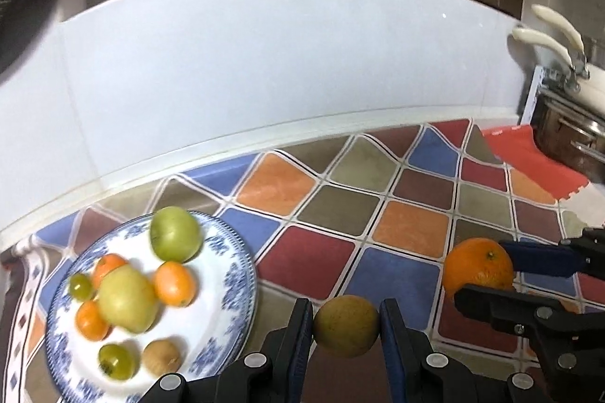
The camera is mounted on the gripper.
Ranking the green apple @ (174,233) and the small yellow-brown fruit by distance from the camera, which comes out farther?
Probably the green apple.
will need to grip the small yellow-brown fruit, how wide is it
(Unit: centimeters)
That'd be about 2.7cm.
Which is the closer of the two, the checkered cloth or the yellow-green apple @ (126,299)?
Going with the yellow-green apple.
